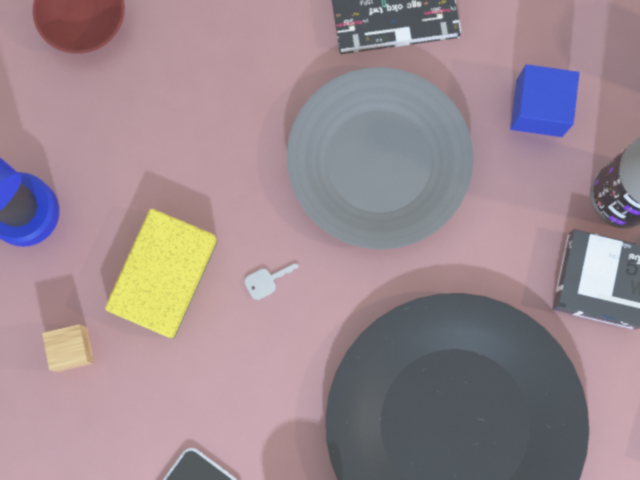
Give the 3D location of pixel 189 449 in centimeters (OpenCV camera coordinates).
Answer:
(-12.6, 20.3, 109.5)

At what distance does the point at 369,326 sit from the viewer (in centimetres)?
110.0

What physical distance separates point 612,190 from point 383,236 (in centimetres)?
22.4

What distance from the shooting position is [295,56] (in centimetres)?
116.4

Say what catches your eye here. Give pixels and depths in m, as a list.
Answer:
- cube (68, 348): 1.081 m
- plate (380, 158): 1.144 m

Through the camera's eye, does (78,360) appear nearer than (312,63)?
Yes

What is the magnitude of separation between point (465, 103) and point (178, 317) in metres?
0.363

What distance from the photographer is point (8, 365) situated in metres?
1.114

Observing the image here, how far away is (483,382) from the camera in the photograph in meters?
1.110

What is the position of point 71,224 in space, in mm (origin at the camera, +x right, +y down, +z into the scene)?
(-250, -16, 1136)

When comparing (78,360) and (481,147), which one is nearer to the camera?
(78,360)

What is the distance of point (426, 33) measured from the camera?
1.151m

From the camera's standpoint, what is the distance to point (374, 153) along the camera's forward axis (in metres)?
1.145

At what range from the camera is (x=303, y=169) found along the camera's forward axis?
3.708 ft

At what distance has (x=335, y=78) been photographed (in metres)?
1.138

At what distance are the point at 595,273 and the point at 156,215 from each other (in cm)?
43.3

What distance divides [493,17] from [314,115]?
21.6 cm
